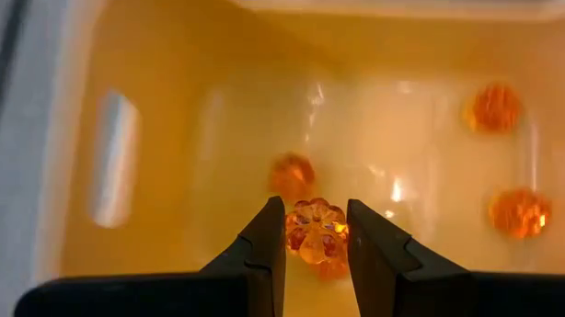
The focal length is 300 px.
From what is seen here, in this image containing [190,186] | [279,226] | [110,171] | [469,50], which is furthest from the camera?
[190,186]

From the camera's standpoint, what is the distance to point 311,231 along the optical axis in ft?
0.314

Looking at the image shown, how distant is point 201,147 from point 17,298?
12.4cm

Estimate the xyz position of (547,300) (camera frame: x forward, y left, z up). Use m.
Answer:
(0.035, -0.032, -0.017)

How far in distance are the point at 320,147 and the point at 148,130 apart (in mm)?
84

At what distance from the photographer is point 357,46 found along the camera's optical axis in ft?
0.454

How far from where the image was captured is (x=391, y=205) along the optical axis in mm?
154

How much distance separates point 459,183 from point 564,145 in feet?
0.197

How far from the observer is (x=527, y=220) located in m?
0.145

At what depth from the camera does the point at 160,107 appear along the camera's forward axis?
12.9 cm

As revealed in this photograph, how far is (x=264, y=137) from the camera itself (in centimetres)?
16.0

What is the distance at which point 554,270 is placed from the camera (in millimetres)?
139

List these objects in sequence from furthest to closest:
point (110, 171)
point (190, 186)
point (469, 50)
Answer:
point (190, 186) → point (469, 50) → point (110, 171)

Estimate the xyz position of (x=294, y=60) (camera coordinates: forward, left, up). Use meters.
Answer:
(0.154, -0.006, 0.051)

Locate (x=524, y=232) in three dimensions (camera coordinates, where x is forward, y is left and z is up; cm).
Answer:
(14.5, -12.2, -3.8)

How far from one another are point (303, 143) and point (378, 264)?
9.4 centimetres

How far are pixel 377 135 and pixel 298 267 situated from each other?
0.080 metres

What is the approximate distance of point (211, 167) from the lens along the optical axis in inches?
6.26

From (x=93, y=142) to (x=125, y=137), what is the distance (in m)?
0.014

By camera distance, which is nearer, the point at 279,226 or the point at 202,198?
the point at 279,226

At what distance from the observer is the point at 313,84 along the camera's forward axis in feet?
0.525

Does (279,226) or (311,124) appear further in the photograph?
(311,124)
